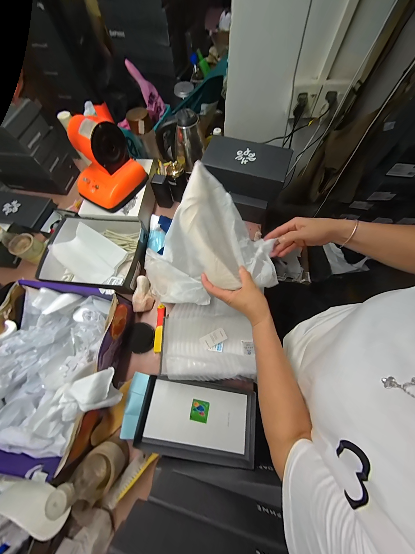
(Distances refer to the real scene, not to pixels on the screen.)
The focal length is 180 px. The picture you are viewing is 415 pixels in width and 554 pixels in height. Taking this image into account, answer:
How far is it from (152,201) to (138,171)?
4.27 inches

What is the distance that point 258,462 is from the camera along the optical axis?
461 millimetres

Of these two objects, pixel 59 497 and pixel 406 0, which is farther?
pixel 406 0

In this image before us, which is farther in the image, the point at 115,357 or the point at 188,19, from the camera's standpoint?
the point at 188,19

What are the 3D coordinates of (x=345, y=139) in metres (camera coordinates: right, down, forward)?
(0.499, -0.498, 0.655)

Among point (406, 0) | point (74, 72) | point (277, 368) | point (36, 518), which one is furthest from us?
point (74, 72)

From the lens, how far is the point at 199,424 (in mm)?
498

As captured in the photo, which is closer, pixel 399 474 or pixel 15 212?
pixel 399 474

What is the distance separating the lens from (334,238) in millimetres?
379

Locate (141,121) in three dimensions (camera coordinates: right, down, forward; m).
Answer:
(-0.234, -0.554, 0.647)

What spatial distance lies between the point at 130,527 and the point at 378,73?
1325 mm

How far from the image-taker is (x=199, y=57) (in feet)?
2.903

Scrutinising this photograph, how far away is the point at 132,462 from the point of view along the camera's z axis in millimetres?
475

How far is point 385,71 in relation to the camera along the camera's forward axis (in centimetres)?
60.2

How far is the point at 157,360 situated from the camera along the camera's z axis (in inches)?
22.45

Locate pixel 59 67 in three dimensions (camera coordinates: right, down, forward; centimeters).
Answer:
(-85.6, -120.8, 104.7)

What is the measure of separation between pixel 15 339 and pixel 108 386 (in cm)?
29.4

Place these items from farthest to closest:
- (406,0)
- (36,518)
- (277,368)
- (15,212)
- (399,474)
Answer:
1. (15,212)
2. (406,0)
3. (36,518)
4. (277,368)
5. (399,474)

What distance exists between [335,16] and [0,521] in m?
1.287

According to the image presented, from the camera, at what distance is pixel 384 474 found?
0.144 m

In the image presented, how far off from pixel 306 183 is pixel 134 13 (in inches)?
37.30

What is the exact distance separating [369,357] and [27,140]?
43.47 inches

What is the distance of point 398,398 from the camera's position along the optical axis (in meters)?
0.173
